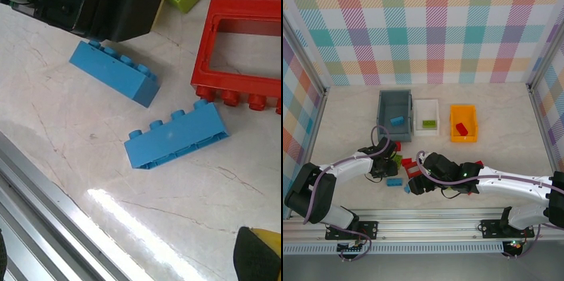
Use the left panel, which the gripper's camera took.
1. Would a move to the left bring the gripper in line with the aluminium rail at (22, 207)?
yep
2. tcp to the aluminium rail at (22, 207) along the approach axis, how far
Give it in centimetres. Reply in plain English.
15.4 centimeters.
